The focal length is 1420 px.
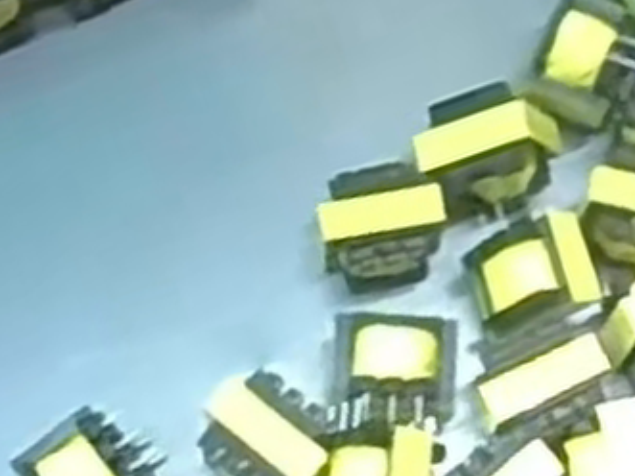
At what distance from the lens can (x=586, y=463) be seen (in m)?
0.26

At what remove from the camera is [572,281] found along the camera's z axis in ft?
0.89

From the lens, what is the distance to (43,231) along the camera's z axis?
0.986 feet

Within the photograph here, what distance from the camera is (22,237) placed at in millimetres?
300

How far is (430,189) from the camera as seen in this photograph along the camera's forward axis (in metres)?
0.28

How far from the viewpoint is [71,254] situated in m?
0.30

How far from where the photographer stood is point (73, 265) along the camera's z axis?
299 millimetres

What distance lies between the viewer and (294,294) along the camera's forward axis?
297 millimetres

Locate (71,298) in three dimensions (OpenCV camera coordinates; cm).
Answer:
(-5.1, 1.3, 29.5)

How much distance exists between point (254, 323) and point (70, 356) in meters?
0.04

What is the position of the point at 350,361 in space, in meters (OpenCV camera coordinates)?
(0.006, 0.024, 0.273)

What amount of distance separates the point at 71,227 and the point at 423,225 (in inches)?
2.97

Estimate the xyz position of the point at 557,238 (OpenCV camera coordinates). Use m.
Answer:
(0.046, 0.000, 0.273)

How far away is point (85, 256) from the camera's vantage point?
0.30m

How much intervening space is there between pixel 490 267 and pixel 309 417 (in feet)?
0.15
